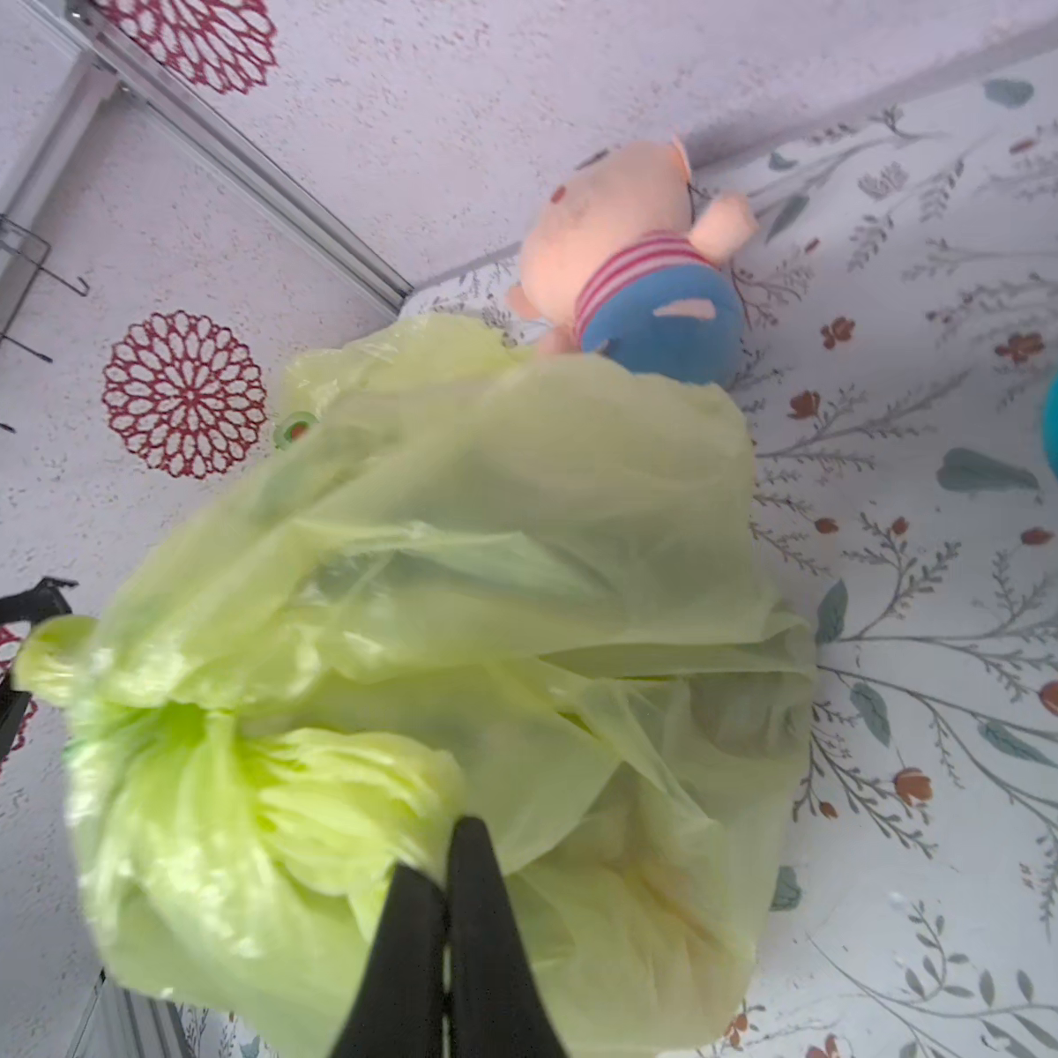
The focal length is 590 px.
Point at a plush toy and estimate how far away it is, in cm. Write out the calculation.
Location: (622, 262)
Endpoints: (530, 232), (721, 269)
Apparent size = √((721 - 530)² + (269 - 232)²) = 195 px
Actual size ≈ 11.8 cm
Depth = focal length × actual size / apparent size = 590 × 11.8 / 195 = 35.7 cm
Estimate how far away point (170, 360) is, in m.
0.645
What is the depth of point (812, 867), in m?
0.231
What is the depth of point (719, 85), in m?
0.406
